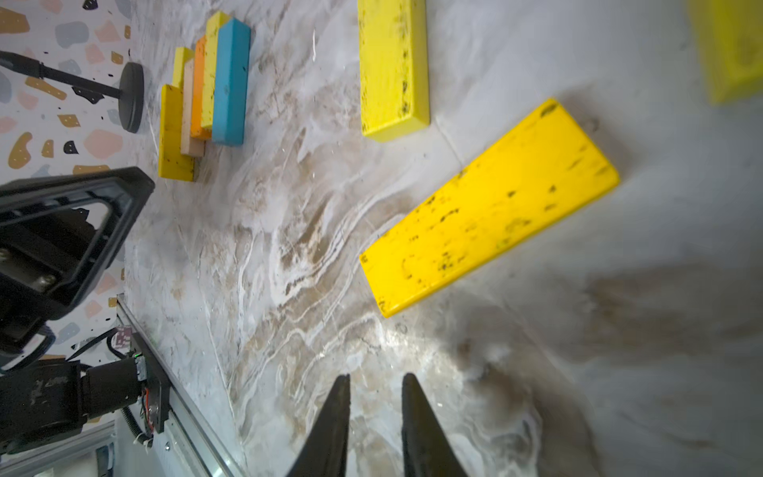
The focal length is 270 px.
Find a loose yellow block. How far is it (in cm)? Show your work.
Location: (487, 207)
Edges: (449, 181), (506, 251)
Apparent span = √((506 − 449)² + (251 − 181)²) = 90 px
Physical span ≈ 3.0 cm
Distance from the camera = focal length × physical span / apparent span = 270 × 3.0 / 90 = 9.0 cm
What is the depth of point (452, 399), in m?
0.111
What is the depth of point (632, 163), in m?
0.077
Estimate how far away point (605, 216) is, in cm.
8.1
